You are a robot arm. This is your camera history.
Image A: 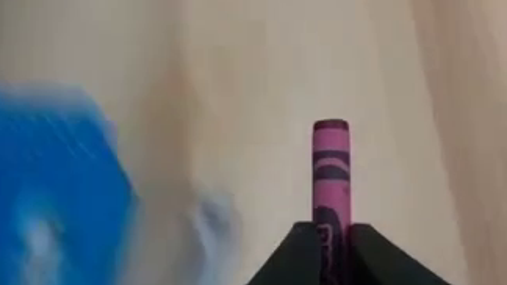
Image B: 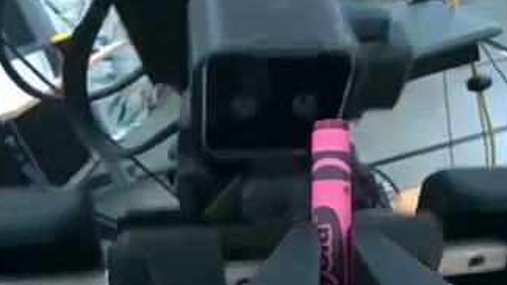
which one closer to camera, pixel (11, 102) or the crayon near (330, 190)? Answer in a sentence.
It's the crayon near (330, 190).
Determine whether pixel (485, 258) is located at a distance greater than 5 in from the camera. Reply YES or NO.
YES
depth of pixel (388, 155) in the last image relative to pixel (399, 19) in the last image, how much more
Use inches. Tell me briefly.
62.4 in.
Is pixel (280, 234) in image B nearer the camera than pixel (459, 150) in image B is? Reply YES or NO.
YES
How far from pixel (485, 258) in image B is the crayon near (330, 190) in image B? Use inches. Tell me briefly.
Best guess: 3.9 in.
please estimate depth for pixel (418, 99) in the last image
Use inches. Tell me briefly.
About 135.4 in from the camera.
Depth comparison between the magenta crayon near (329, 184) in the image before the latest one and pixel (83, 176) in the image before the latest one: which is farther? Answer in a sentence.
It's pixel (83, 176) in the image before the latest one.
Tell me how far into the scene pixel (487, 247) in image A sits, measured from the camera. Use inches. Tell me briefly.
7.6 in, roughly.
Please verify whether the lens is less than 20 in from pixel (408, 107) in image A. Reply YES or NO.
YES
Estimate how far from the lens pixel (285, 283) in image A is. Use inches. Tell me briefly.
Looks like 2.9 in.
